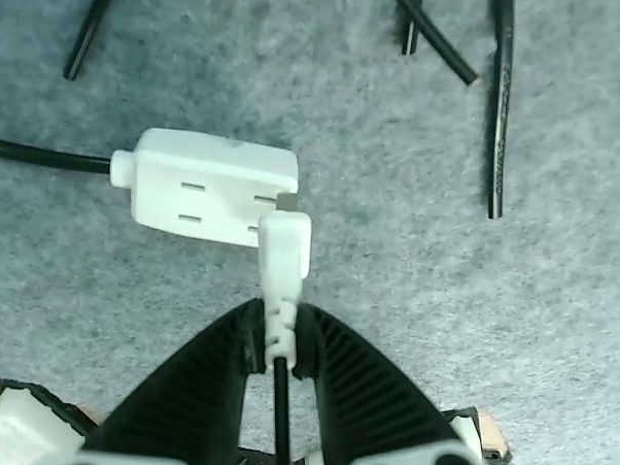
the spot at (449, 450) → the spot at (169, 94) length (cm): 11.8
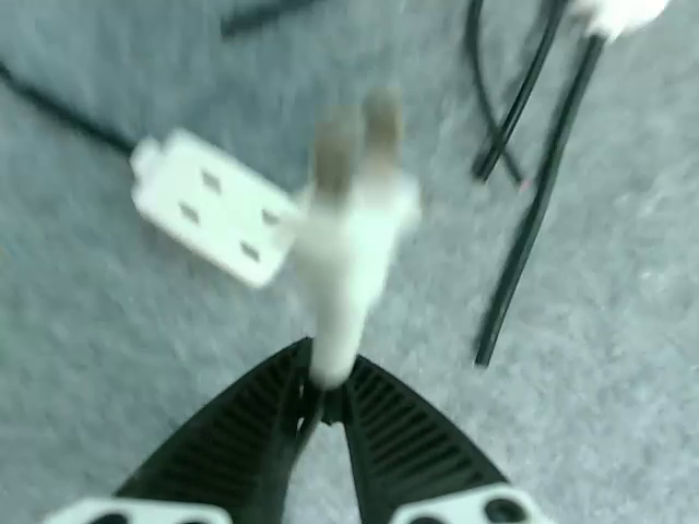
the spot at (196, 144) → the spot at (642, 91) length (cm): 15.9
